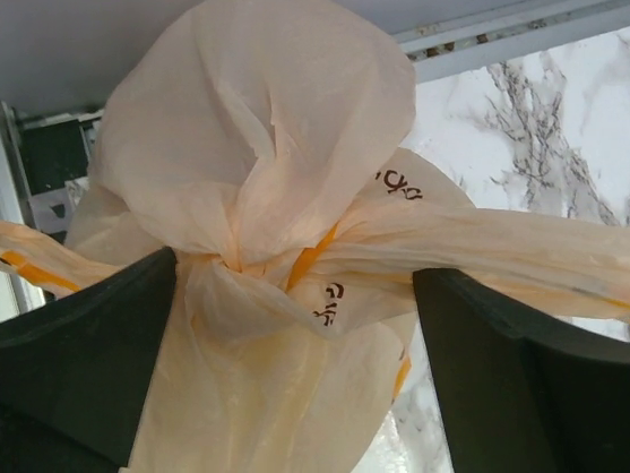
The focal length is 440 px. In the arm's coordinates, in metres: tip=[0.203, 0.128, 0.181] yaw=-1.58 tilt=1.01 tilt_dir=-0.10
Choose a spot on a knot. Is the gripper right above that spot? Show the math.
Knot: at (226, 258)
Where the gripper would land: (293, 262)
Gap right in the image ≈ -0.022 m
Gap up in the image ≈ 0.002 m
Image right, in the arm's axes = (cos(yaw), sin(yaw)) = (cos(-1.58), sin(-1.58)) = (-0.009, -1.000)
Image up, in the arm's axes = (-sin(yaw), cos(yaw)) = (1.000, -0.009)
Move = gap right · image right + gap up · image up = -0.022 · (-0.009, -1.000) + 0.002 · (1.000, -0.009) = (0.002, 0.022) m
Goal = tip + move = (0.203, 0.128) + (0.002, 0.022) = (0.205, 0.150) m
Distance to move = √(0.002² + 0.022²) = 0.022 m
Lined up (within 0.02 m)? 0.022 ≥ 0.02, so no
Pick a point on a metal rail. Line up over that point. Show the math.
Metal rail: at (536, 20)
Where the gripper would land: (293, 262)
Gap right in the image ≈ 0.229 m
Gap up in the image ≈ 0.209 m
Image right, in the arm's axes = (cos(yaw), sin(yaw)) = (cos(-1.58), sin(-1.58)) = (-0.009, -1.000)
Image up, in the arm's axes = (-sin(yaw), cos(yaw)) = (1.000, -0.009)
Move = gap right · image right + gap up · image up = 0.229 · (-0.009, -1.000) + 0.209 · (1.000, -0.009) = (0.207, -0.231) m
Goal = tip + move = (0.203, 0.128) + (0.207, -0.231) = (0.410, -0.103) m
Distance to move = √(0.207² + (-0.231)²) = 0.310 m
Lined up before the move (within 0.02 m)? 0.310 ≥ 0.02, so no
